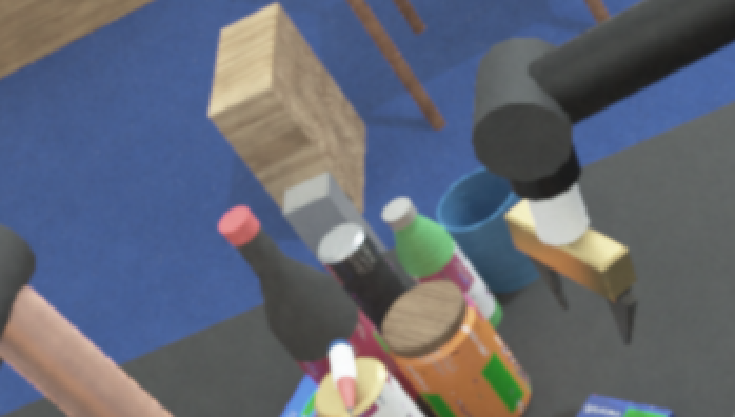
depth of the can at column 361, row 272 (m) = 1.63
sensor-to-mug at column 489, row 236 distance (m) = 1.61
the surface at column 460, row 257 depth (m) = 1.59
camera depth of the jar at column 455, row 361 (m) = 1.46
nearer of the surface at column 62, row 390 and the surface at column 365, row 350 = surface at column 62, row 390
